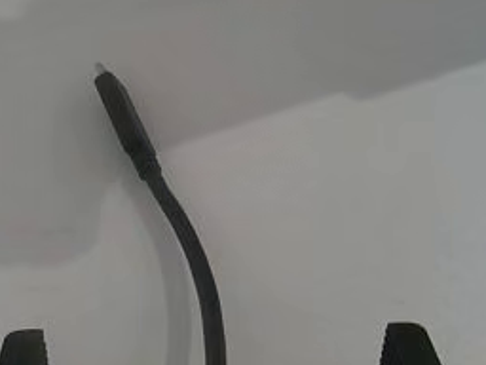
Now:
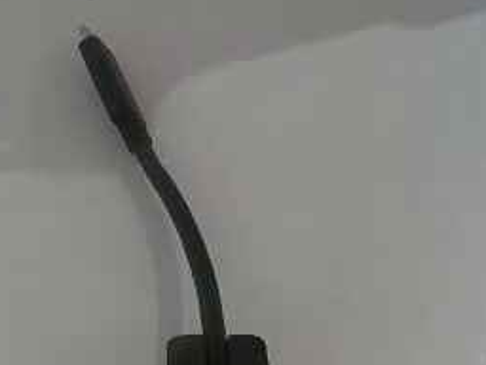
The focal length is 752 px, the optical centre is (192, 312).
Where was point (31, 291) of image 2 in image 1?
[41, 313]
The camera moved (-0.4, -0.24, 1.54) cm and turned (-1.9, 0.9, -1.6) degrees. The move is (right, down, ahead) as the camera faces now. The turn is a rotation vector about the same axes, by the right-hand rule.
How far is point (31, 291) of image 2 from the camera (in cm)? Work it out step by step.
Same point in image 1: (41, 313)
Lens distortion: small
With the camera's turn undone = (41, 313) rotated by (1.9, -0.9, 1.6) degrees = (29, 284)
Parallax in y = 284 - 291 = -7 px, too small to triangulate
Depth by eye: about 18.9 cm
